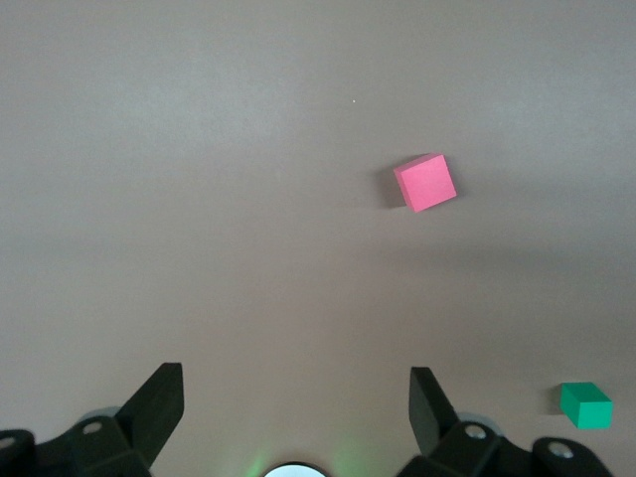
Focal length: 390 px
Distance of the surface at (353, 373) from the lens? 65 cm
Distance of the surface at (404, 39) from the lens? 52 cm
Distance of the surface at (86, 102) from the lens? 56 cm
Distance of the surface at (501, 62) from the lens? 52 cm
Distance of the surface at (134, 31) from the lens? 53 cm
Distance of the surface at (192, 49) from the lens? 53 cm
